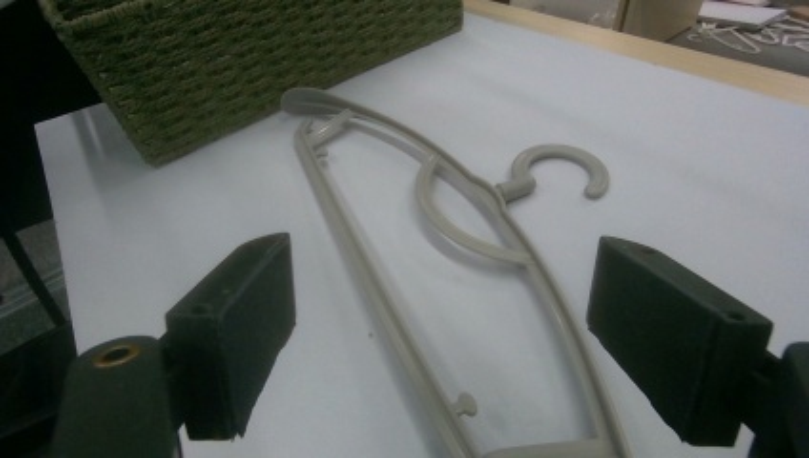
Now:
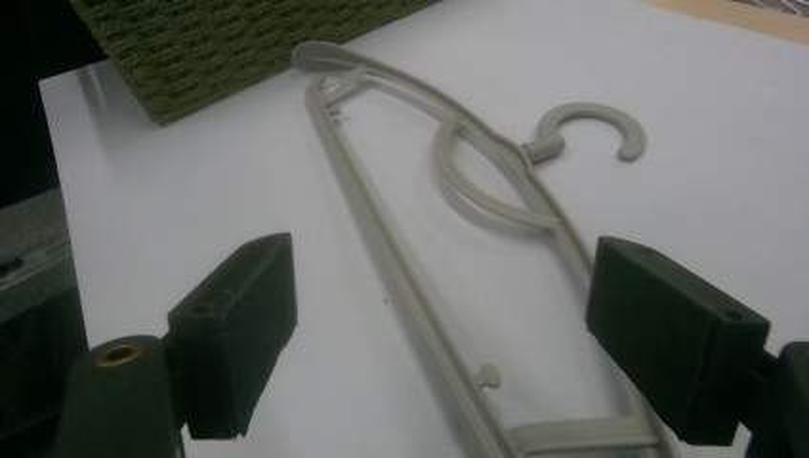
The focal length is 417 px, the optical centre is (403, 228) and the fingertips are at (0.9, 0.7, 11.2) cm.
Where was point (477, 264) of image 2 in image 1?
[456, 298]
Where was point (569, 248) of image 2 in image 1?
[540, 282]
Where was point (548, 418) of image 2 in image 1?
[521, 443]
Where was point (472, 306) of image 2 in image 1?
[450, 338]
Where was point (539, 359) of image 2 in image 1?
[512, 387]
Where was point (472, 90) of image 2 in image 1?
[450, 133]
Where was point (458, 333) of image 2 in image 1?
[438, 364]
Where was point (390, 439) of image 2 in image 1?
out of view
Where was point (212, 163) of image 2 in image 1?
[204, 203]
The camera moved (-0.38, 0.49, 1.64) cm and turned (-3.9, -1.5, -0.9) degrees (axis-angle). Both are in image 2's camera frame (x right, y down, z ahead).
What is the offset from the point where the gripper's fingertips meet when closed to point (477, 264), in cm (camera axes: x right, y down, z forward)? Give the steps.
Match in image 1: (456, 298)
Lens distortion: small, but the parallax is too slight for a reliable depth
Depth by eye ≈ 21.8 cm
Right of the camera = (x − centre x) × depth ÷ focal length = (477 − 403) × 21.8 ÷ 417 = 3.9 cm
Down from the camera = (y − centre y) × depth ÷ focal length = (264 − 228) × 21.8 ÷ 417 = 1.9 cm
Offset = (right, down, depth) − fingertips = (3.9, 1.9, 21.8) − (0.9, 0.7, 11.2) = (3.0, 1.2, 10.6) cm
If I closed now, would that point be between the fingertips? no
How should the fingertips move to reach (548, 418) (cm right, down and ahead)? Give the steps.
Match in image 1: (521, 443)
Lens distortion: small
Without the rotation = (521, 443) rotated by (3.9, 1.5, 0.9) degrees = (526, 412)
Shift in x = 526 − 548 = -22 px
Pixels from centre = 526 − 403 = 123 px
Depth = (focal length × move right − pixels from centre × move ahead) ÷ shift = (417 × (-0.38) − 123 × 1.64) ÷ (-22) = (-158.46 − 201.72) ÷ (-22) = -360.18 ÷ (-22) = 16.4 cm
Right of the camera = (x − centre x) × depth ÷ focal length = (548 − 403) × 16.4 ÷ 417 = 5.7 cm
Down from the camera = (y − centre y) × depth ÷ focal length = (418 − 228) × 16.4 ÷ 417 = 7.5 cm
Offset = (right, down, depth) − fingertips = (5.7, 7.5, 16.4) − (0.9, 0.7, 11.2) = (4.8, 6.8, 5.2) cm
If I closed now, would that point be between the fingertips? no
